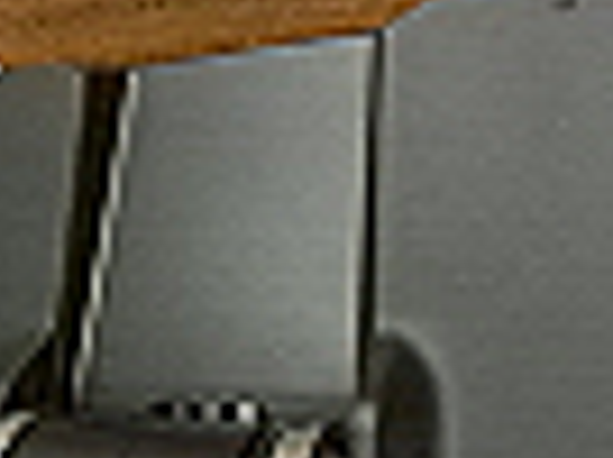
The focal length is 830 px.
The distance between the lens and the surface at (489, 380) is 41.2 cm.
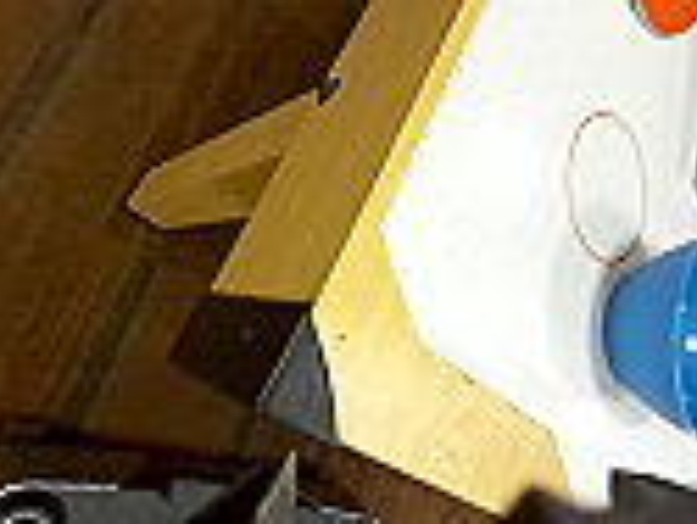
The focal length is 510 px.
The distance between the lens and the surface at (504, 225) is 33.8 cm.
